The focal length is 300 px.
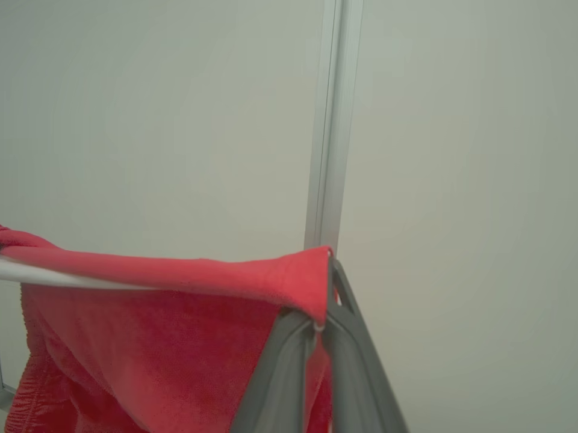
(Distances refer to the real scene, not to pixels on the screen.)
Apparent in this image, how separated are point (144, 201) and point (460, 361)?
0.67 metres

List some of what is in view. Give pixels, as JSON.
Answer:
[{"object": "cloth", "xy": [159, 336]}]

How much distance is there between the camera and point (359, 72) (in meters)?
0.48

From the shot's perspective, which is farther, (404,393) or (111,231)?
(111,231)

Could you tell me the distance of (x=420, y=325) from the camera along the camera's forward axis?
17.06 inches

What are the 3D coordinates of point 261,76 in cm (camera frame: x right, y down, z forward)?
(-4.8, -25.1, 55.7)

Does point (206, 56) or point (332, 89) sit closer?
point (332, 89)

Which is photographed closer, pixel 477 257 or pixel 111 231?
pixel 477 257

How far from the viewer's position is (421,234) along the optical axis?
435 mm

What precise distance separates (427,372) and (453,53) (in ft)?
1.58

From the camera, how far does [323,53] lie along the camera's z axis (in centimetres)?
50.9

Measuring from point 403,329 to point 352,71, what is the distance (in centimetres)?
42.1

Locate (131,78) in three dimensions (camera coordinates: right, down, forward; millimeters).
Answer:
(-332, -291, 675)

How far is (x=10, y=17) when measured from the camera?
836 millimetres

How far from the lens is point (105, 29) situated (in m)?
0.70

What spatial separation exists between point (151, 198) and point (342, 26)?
0.49 meters

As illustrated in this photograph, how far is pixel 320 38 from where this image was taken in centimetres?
51.0

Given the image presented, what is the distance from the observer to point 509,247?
38.8 cm
